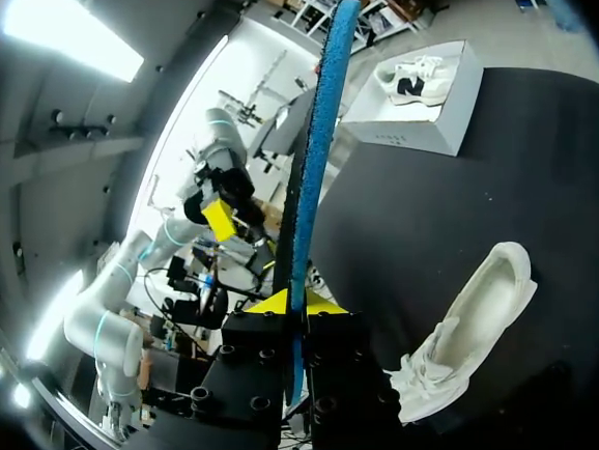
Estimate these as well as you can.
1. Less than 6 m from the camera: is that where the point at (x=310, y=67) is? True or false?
true
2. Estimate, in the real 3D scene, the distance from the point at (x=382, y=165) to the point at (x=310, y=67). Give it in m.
Close to 4.76 m.
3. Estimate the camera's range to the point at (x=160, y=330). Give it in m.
The camera is 3.57 m from the point at (x=160, y=330).
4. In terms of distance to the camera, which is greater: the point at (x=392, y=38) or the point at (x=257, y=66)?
The more distant is the point at (x=257, y=66).
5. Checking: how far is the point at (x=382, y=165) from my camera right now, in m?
Looks like 0.54 m.
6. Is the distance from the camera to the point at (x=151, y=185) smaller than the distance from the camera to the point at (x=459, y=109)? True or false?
false
